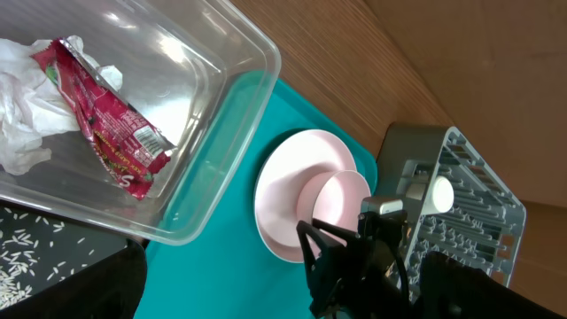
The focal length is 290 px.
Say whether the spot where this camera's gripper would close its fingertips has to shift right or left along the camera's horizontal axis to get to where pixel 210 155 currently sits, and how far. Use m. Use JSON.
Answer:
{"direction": "left", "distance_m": 0.075}

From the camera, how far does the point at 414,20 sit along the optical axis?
17.75 inches

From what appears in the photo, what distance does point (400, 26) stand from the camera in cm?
47.5

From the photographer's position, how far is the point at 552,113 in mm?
498

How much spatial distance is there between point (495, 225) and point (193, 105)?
2.660 feet

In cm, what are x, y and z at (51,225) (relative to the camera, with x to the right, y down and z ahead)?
(-20.6, 5.7, 25.2)

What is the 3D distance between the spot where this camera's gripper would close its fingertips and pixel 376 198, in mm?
214

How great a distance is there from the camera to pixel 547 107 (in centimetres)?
49.0

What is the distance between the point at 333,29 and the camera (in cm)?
42.5

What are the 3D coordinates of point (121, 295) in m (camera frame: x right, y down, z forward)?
(-0.047, 0.039, 0.082)

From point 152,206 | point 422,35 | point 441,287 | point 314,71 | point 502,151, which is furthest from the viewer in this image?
point 502,151

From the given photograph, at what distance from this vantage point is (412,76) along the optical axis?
554mm

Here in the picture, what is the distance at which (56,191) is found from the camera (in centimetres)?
25.1

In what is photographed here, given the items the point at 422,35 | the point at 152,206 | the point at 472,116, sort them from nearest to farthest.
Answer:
the point at 152,206 < the point at 422,35 < the point at 472,116

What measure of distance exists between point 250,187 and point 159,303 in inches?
6.44

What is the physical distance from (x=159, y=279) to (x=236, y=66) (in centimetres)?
24.6

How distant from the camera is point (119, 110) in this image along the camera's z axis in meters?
0.242

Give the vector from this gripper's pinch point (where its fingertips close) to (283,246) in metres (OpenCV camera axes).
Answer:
(0.000, 0.085, 0.303)

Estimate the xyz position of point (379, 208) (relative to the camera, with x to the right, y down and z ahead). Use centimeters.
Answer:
(8.8, 4.5, 26.9)

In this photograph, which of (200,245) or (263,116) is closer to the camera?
(200,245)

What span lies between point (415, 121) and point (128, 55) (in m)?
0.511

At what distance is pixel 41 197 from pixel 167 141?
0.365 ft

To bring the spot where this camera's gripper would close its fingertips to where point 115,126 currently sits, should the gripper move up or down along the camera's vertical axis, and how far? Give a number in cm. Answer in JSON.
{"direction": "up", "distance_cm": 6.3}

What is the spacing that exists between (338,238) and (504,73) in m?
0.386

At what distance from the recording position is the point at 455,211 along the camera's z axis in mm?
663

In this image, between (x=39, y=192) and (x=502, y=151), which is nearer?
(x=39, y=192)

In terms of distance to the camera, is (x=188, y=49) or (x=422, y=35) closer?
(x=188, y=49)
